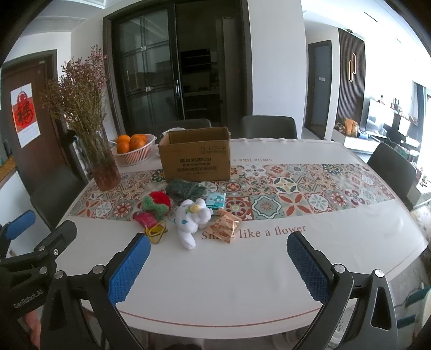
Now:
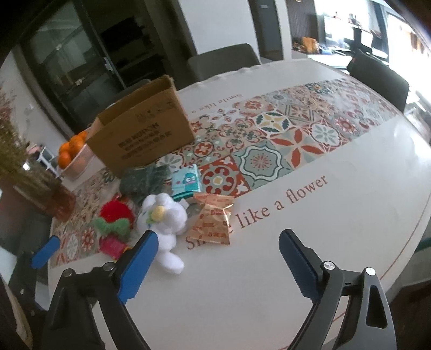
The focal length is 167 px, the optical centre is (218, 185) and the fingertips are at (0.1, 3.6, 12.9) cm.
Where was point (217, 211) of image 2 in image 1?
[230, 221]
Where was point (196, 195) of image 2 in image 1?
[220, 209]
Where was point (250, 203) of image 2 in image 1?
[250, 226]
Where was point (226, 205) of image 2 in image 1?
[236, 220]
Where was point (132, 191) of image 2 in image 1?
[177, 192]
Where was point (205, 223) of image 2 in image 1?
[220, 225]
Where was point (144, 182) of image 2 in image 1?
[187, 191]
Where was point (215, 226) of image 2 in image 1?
[225, 229]
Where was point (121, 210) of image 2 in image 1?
[166, 199]
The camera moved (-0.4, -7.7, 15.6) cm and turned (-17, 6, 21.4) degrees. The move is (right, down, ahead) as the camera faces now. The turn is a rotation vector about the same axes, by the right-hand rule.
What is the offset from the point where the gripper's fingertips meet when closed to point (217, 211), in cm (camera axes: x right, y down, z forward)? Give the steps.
Same point in image 1: (230, 221)
Lens distortion: small
With the camera's turn undone = (230, 221) rotated by (17, -6, -21.4) degrees = (216, 168)
Shift in y = 168 - 211 = -43 px
Pixels from centre = 168 - 185 = -17 px
Depth = (focal length · move down - pixels from centre · move ahead) / shift = (167 · (-7.7) - (-17) · 15.6) / (-43) = (-1285.9 - (-265.2)) / (-43) = -1020.7 / (-43) = 23.7 cm
Right of the camera ≈ 0.0 cm
Down from the camera ≈ 3.8 cm
Offset = (right, down, depth) - fingertips = (0.0, 3.8, 23.7) - (0.1, 3.6, 12.9) = (-0.1, 0.2, 10.8) cm
Is that point where the fingertips would close? no
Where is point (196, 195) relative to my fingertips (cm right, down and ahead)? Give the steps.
Same point in image 1: (220, 209)
Lens distortion: small
With the camera's turn undone = (220, 209) rotated by (17, -6, -21.4) degrees = (202, 161)
Shift in y = 161 - 195 = -34 px
Pixels from centre = 161 - 185 = -24 px
Depth = (focal length · move down - pixels from centre · move ahead) / shift = (167 · (-7.7) - (-24) · 15.6) / (-34) = (-1285.9 - (-374.4)) / (-34) = -911.5 / (-34) = 26.8 cm
Right of the camera = (x - centre x) · depth / focal length = (196 - 218) · 26.8 / 167 = -3.5 cm
Down from the camera = (y - centre y) · depth / focal length = (195 - 185) · 26.8 / 167 = 1.6 cm
Offset = (right, down, depth) - fingertips = (-3.5, 1.6, 26.8) - (0.1, 3.6, 12.9) = (-3.6, -2.0, 13.9) cm
Is that point where the fingertips would close? no
